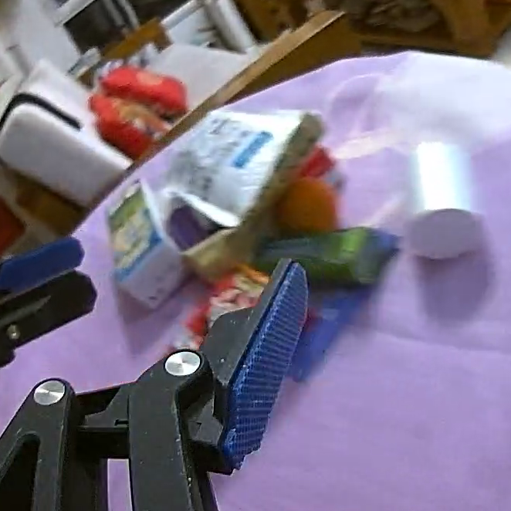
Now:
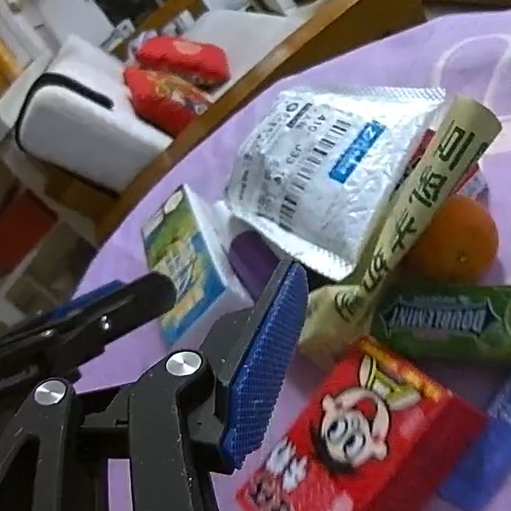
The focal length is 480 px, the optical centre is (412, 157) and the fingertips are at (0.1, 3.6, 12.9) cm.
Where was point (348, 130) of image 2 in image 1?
[247, 137]
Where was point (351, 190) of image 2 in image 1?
[245, 173]
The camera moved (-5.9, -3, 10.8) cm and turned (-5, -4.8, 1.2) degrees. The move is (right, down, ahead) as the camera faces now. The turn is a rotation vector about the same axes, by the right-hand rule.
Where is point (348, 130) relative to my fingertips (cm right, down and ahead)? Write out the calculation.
Same point in image 1: (247, 137)
Lens distortion: too large to triangulate
Depth by eye ~ 22.2 cm
Right of the camera = (x - centre x) * depth / focal length = (348 - 412) * 22.2 / 480 = -3.0 cm
Down from the camera = (y - centre y) * depth / focal length = (130 - 157) * 22.2 / 480 = -1.2 cm
Offset = (right, down, depth) - fingertips = (-3.0, -1.2, 22.2) - (0.1, 3.6, 12.9) = (-3.1, -4.8, 9.3) cm
Between the fingers? no
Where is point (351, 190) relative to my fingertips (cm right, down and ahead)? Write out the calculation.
Same point in image 1: (245, 173)
Lens distortion: too large to triangulate
Depth by eye ~ 20.0 cm
Right of the camera = (x - centre x) * depth / focal length = (351 - 412) * 20.0 / 480 = -2.5 cm
Down from the camera = (y - centre y) * depth / focal length = (190 - 157) * 20.0 / 480 = 1.4 cm
Offset = (right, down, depth) - fingertips = (-2.5, 1.4, 20.0) - (0.1, 3.6, 12.9) = (-2.6, -2.2, 7.1) cm
Between the fingers? no
